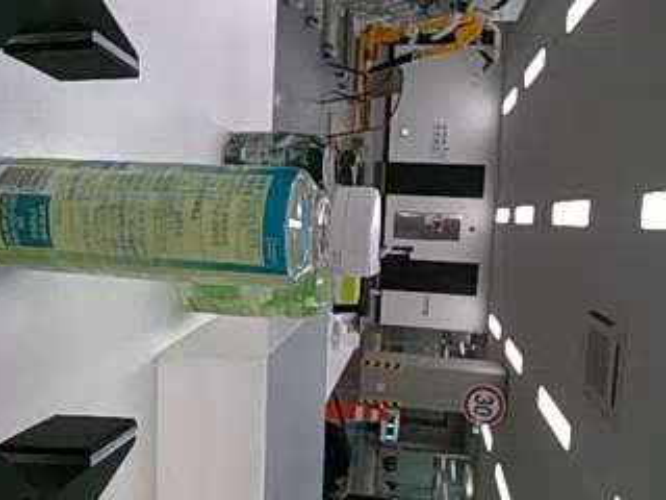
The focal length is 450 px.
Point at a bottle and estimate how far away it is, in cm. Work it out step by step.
Location: (184, 223)
Endpoints: (178, 279), (184, 164)
Span in the image = √((184 − 178)² + (279 − 164)²) = 115 px
True span ≈ 5.0 cm
Distance = focal length × true span ÷ span in the image = 450 × 5.0 ÷ 115 = 19.6 cm
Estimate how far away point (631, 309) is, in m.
3.606
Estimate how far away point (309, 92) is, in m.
4.058
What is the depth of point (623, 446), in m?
3.602
